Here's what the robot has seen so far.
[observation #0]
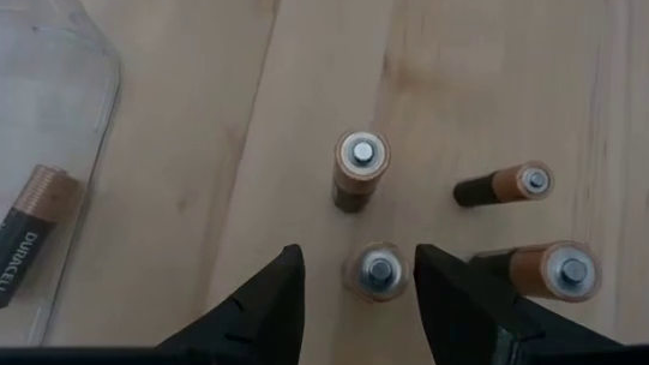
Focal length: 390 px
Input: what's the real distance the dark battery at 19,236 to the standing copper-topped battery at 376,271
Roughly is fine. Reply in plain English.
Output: Somewhere around 120 millimetres.
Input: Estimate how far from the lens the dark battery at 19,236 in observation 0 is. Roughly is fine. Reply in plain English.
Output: That's 126 millimetres.
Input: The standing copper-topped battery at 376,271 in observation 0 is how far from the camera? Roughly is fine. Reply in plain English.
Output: Looks like 88 millimetres.
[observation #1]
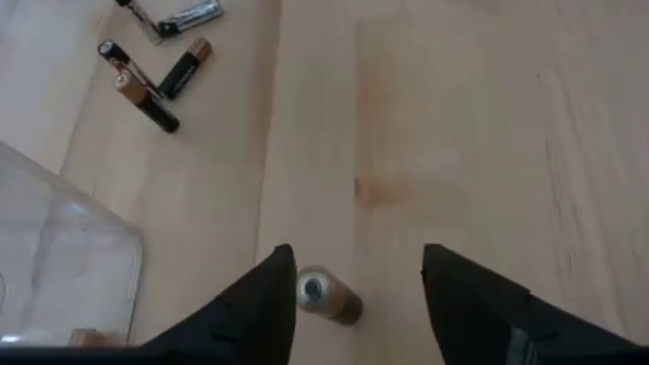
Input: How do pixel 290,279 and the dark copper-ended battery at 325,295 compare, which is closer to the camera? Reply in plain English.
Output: Pixel 290,279, by the look of it.
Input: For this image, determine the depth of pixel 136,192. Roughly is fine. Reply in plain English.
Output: It's about 213 millimetres away.
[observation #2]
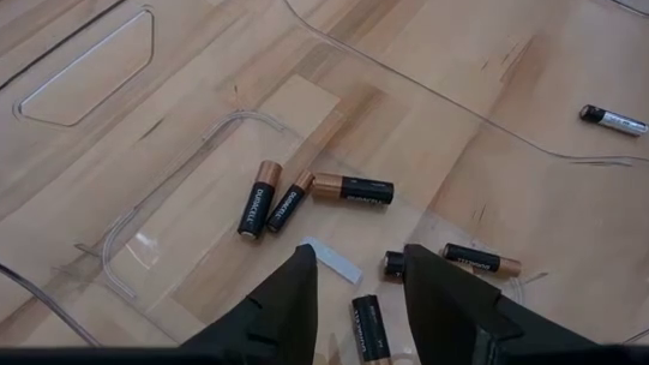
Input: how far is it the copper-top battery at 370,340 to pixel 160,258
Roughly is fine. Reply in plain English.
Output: Approximately 130 millimetres.
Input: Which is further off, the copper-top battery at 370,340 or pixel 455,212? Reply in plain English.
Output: That would be pixel 455,212.
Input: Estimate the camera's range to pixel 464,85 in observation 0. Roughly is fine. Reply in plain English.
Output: I'd say 153 millimetres.
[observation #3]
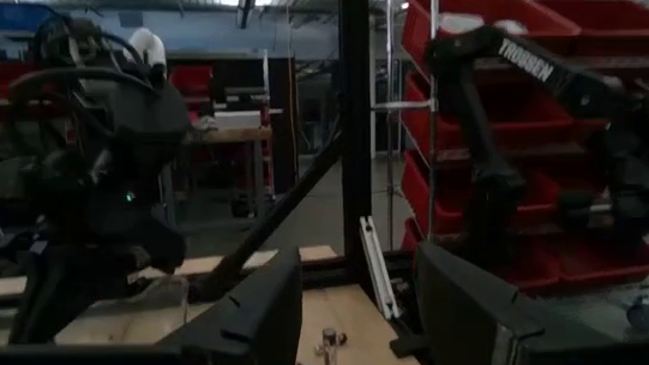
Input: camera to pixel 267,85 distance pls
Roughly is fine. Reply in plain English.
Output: The depth is 4413 millimetres.
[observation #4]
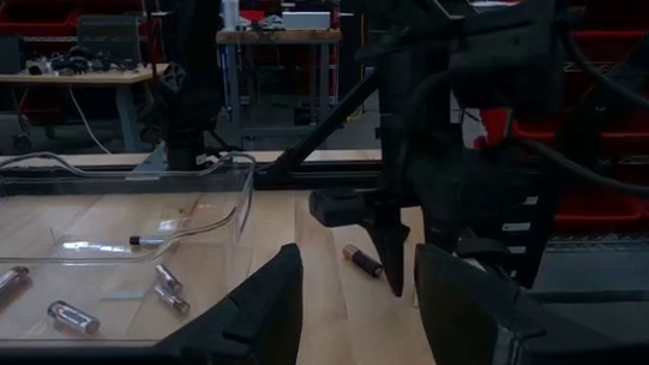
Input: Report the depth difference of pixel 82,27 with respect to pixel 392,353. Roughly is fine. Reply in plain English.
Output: About 2676 millimetres further away.
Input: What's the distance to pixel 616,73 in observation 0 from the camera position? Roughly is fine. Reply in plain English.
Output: 153 millimetres from the camera.
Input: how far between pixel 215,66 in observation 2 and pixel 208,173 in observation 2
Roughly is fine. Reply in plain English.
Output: Around 92 millimetres, point to point.
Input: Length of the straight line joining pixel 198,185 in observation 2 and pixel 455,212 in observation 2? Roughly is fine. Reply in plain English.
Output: I get 167 millimetres.
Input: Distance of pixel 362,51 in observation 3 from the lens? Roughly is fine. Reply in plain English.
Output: Its depth is about 553 millimetres.
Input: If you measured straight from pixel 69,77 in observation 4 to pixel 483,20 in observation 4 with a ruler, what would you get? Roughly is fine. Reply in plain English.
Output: Looks like 2587 millimetres.
